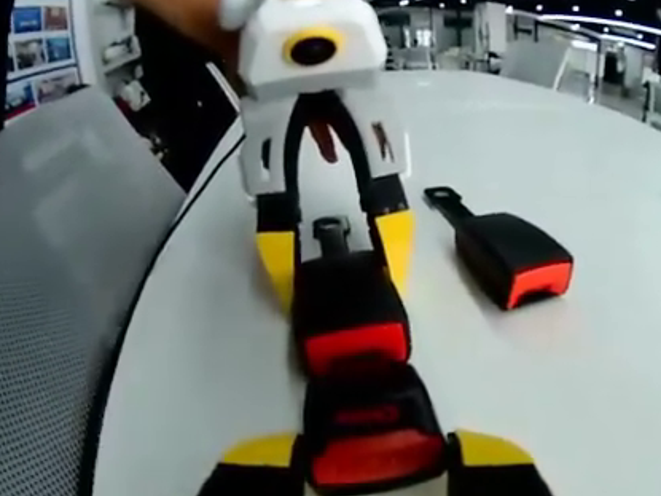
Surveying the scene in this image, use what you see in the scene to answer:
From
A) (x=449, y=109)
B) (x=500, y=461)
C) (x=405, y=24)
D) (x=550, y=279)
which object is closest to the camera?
(x=500, y=461)

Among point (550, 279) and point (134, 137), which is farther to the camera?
point (134, 137)

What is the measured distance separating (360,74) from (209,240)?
190 millimetres

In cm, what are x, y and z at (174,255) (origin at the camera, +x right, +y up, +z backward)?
(-13.5, -0.4, -27.0)

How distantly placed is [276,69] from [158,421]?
7.12 inches

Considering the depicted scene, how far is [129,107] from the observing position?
95.5cm

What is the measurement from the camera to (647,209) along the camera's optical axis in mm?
242

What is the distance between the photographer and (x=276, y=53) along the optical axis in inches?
5.32

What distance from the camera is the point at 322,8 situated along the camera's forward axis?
12.1 cm

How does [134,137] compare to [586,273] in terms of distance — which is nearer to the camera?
[586,273]

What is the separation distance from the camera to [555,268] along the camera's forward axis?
153 millimetres

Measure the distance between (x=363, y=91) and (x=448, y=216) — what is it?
12.2 cm

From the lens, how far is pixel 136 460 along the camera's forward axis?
0.120m

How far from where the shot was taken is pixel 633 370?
0.374 feet

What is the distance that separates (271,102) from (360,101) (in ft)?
0.164

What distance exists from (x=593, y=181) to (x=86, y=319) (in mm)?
506

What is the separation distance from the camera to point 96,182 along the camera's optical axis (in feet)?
0.839

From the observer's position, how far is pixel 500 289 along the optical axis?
16.1 cm

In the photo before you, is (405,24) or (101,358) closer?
(101,358)

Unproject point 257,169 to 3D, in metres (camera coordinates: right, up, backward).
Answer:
(-0.041, 0.044, -0.182)

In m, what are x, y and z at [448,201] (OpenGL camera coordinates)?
(0.097, 0.040, -0.268)

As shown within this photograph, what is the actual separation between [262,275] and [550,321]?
0.184 meters

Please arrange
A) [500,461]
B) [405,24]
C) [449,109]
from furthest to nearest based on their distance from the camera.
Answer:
1. [405,24]
2. [449,109]
3. [500,461]
